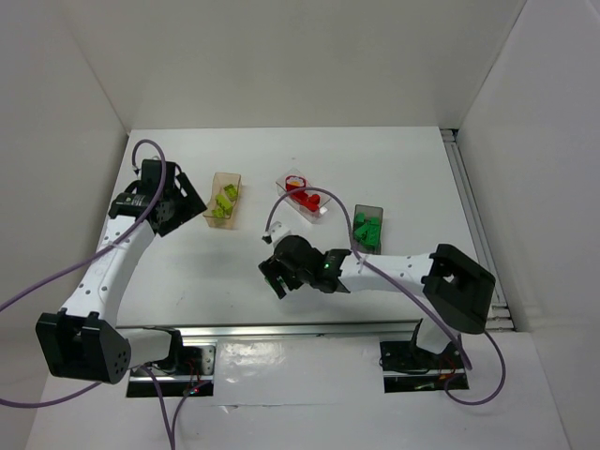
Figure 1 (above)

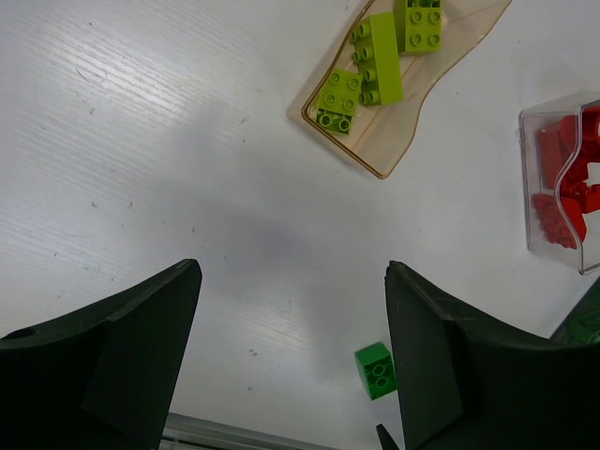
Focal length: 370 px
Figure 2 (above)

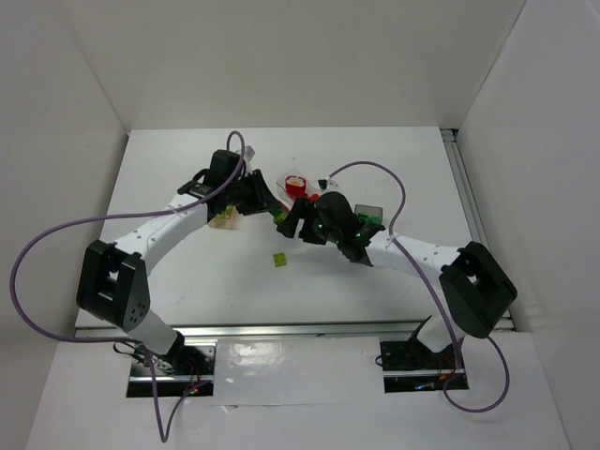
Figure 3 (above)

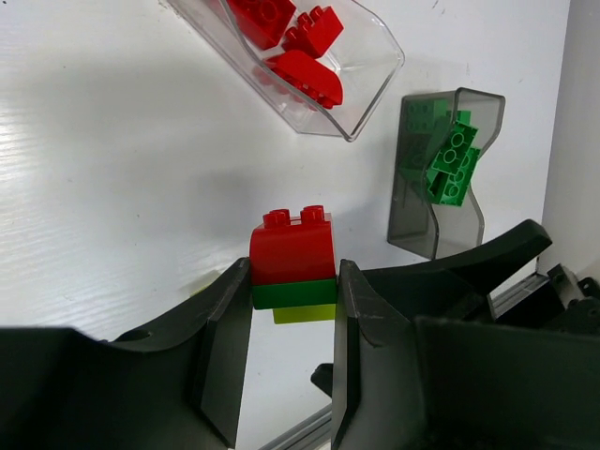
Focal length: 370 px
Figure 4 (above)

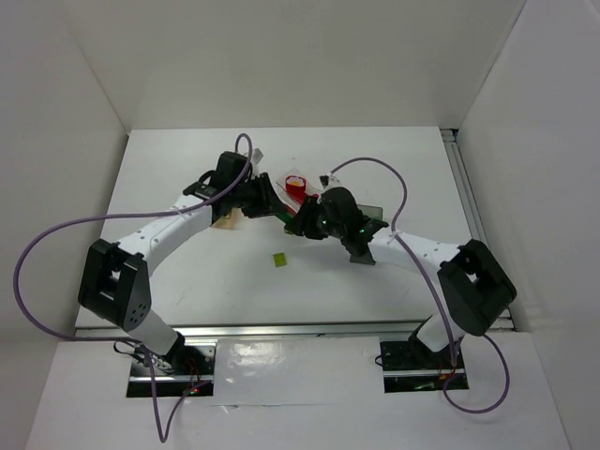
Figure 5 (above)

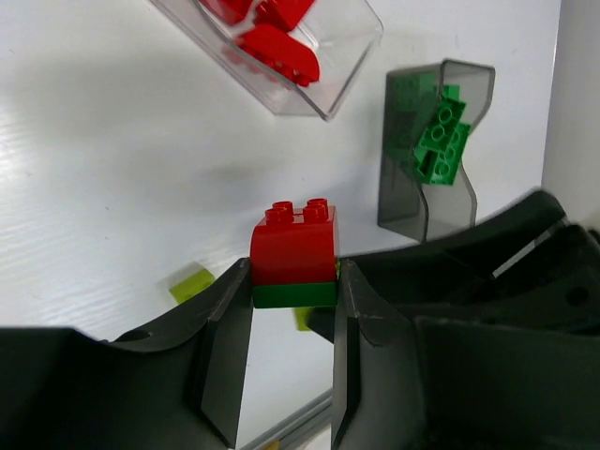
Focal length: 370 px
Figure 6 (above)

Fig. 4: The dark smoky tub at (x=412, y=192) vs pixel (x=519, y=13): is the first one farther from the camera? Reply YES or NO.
NO
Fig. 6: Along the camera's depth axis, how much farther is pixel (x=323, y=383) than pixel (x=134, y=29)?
About 0.176 metres
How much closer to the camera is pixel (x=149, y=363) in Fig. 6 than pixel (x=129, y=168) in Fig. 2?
0.226 metres
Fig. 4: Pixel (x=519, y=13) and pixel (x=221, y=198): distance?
About 0.439 metres
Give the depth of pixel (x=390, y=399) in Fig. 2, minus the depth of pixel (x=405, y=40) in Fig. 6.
0.059 metres
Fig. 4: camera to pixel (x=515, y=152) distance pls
About 0.515 metres
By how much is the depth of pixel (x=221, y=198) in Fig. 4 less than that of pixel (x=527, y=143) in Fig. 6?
0.253 metres
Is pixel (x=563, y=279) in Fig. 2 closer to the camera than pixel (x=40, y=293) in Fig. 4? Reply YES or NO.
NO
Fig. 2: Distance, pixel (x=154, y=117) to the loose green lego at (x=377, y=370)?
About 0.308 metres
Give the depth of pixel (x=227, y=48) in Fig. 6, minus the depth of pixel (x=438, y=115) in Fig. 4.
-0.077 metres
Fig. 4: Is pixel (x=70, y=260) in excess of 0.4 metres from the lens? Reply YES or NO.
NO
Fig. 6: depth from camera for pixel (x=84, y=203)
About 0.228 metres
